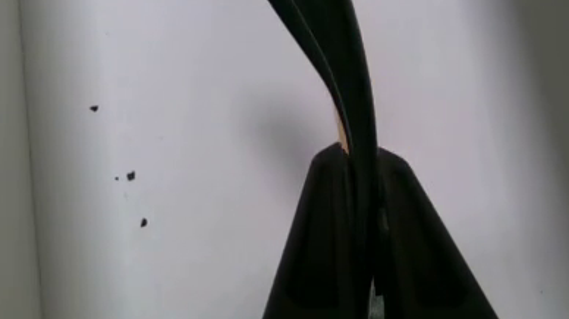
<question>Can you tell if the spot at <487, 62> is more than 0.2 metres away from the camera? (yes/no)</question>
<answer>yes</answer>
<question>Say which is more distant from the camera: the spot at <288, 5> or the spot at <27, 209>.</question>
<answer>the spot at <27, 209></answer>
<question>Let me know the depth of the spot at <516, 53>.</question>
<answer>0.25 metres</answer>
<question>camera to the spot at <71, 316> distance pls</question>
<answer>0.20 metres</answer>
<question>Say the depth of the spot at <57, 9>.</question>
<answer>0.23 metres</answer>
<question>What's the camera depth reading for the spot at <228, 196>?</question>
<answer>0.22 metres</answer>
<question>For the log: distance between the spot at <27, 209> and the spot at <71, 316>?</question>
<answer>0.05 metres</answer>
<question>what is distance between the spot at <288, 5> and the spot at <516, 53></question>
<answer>0.20 metres</answer>
